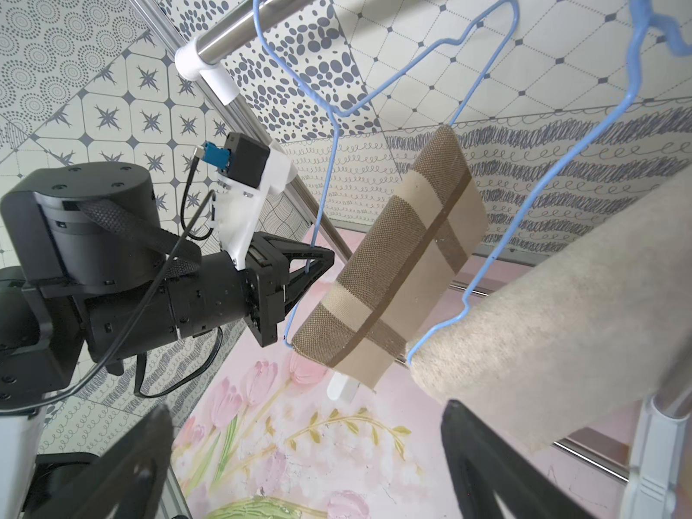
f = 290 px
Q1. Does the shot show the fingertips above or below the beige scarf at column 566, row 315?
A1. In the shot, the fingertips are below the beige scarf at column 566, row 315.

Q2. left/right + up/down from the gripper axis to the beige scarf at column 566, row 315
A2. Go 18 centimeters to the right and 4 centimeters down.

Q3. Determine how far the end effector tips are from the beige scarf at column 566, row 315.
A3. The gap is 21 centimeters.

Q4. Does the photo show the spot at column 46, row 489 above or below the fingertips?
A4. The spot at column 46, row 489 appears below the fingertips in the photo.

